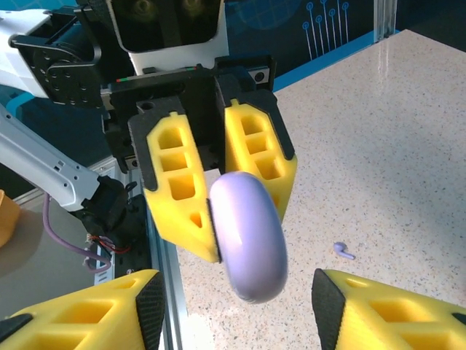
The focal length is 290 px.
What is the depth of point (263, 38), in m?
0.72
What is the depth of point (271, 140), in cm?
13.1
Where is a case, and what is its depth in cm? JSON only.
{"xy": [249, 234], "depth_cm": 9.3}
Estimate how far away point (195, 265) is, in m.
0.49
